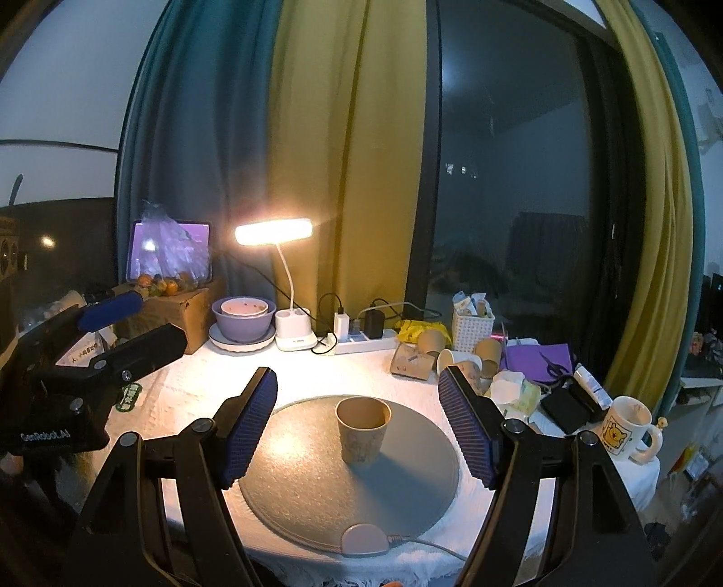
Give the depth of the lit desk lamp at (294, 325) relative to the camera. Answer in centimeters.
69.6
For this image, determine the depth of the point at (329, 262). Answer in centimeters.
70.9
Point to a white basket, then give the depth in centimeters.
(471, 323), 64.5 cm
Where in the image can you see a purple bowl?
(244, 319)
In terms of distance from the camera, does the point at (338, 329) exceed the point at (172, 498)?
Yes
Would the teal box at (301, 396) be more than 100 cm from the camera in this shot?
Not in the image
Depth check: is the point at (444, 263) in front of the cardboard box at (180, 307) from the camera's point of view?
No
